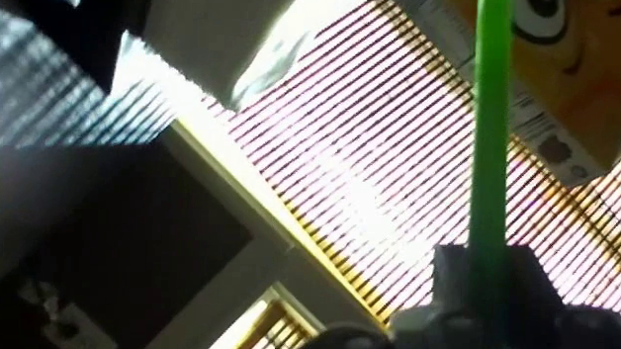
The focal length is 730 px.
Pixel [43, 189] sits 585 mm from the camera.
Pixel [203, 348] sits 1343 mm from the camera.
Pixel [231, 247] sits 1364 mm from the camera.
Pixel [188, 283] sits 1352 mm from the camera.
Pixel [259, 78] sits 336 mm from the camera.
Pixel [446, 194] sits 1443 mm from the camera.
